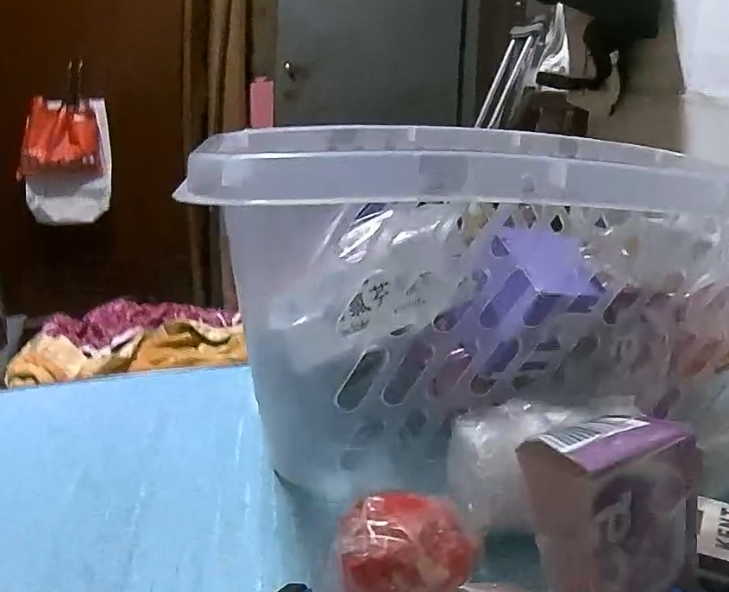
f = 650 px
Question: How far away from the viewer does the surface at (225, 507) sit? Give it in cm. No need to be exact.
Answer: 24 cm

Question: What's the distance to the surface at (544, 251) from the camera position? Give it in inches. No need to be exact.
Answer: 8 in

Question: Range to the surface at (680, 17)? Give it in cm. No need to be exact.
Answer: 112 cm

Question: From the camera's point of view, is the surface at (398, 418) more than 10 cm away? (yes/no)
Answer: yes

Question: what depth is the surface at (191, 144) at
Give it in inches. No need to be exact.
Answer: 91 in

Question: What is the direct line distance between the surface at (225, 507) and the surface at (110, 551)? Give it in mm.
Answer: 49 mm

